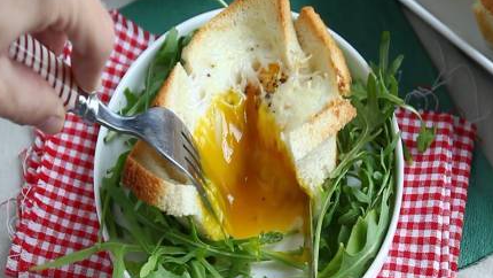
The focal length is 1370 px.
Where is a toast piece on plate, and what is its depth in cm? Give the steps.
Position in the image: (260, 77)
Edge pixels: (150, 203), (322, 22)
Span in the image = √((322 − 150)² + (203 − 22)²) = 250 px
Actual span ≈ 12.3 cm
Depth = focal length × actual span ÷ span in the image = 1370 × 12.3 ÷ 250 = 67.4 cm
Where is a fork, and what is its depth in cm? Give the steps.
Position in the image: (99, 113)
Edge pixels: (12, 44), (216, 216)
Span in the image = √((216 − 12)² + (216 − 44)²) = 267 px
Actual span ≈ 12.3 cm
Depth = focal length × actual span ÷ span in the image = 1370 × 12.3 ÷ 267 = 63.1 cm
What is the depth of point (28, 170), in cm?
70.4
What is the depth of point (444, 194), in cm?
68.6
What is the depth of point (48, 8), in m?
0.523
